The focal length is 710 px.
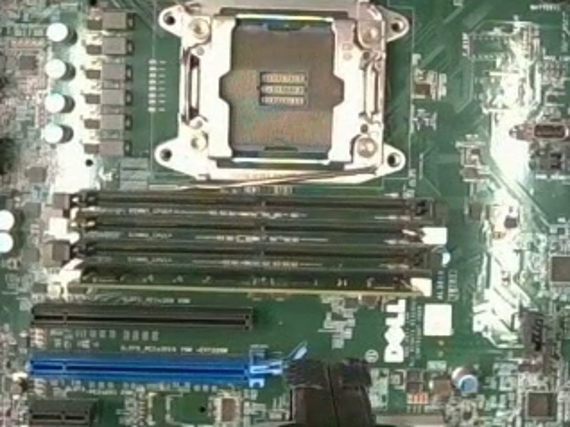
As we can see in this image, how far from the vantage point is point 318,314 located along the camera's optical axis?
11.84 inches

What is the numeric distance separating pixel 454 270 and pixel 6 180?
19.1 cm

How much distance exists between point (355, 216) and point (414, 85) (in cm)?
6.0

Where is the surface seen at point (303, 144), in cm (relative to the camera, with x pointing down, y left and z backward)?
(-2.9, -0.8, -29.1)

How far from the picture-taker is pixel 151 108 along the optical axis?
29.1 centimetres

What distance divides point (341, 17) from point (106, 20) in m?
0.10

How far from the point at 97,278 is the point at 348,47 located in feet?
0.46

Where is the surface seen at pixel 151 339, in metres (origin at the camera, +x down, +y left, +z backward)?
(0.053, 0.056, -0.300)

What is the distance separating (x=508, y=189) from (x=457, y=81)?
0.05m

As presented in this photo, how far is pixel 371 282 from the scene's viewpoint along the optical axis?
297 mm

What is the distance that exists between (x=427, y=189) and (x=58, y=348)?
6.64 inches

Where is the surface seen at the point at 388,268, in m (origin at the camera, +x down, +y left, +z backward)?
(0.022, -0.043, -0.296)

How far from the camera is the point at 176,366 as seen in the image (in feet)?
0.96

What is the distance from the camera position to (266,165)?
293 millimetres

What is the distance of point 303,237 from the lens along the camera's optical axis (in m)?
0.30

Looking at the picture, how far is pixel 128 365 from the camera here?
0.29 meters

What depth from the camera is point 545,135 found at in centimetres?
28.3

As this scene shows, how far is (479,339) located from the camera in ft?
0.99
